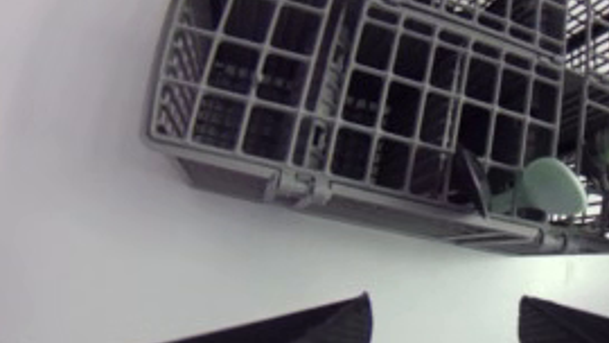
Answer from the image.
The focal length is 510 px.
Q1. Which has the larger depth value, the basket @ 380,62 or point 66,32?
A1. point 66,32

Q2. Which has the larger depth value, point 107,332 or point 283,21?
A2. point 107,332

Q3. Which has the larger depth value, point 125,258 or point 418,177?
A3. point 125,258

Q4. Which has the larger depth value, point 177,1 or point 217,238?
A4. point 217,238

